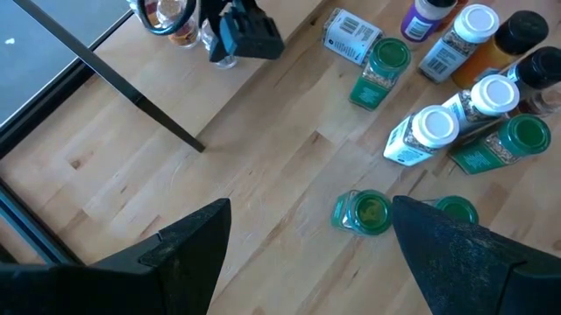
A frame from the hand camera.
the white-capped seasoning jar at pixel (474, 27) vs the green-lidded jar at pixel (390, 56) gripper proximity - the green-lidded jar
the white-capped spice jar at pixel (478, 105) in-plane fingertip correction - right 20.5 cm / up 0.6 cm
gripper advance to level with the white-capped spice jar at pixel (478, 105) - 21.6 cm
